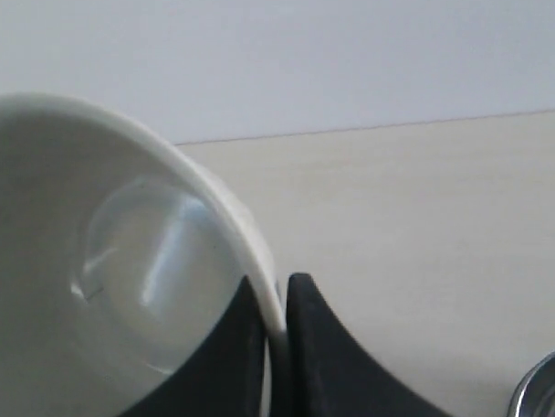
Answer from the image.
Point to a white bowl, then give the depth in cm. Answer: (106, 288), 17.2 cm
